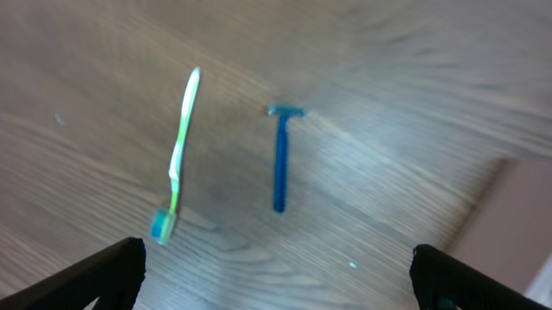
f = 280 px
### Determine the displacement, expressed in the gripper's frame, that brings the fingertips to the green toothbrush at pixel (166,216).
left: 12.1 cm, down: 12.2 cm and forward: 17.4 cm

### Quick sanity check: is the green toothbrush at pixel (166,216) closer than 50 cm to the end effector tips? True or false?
true

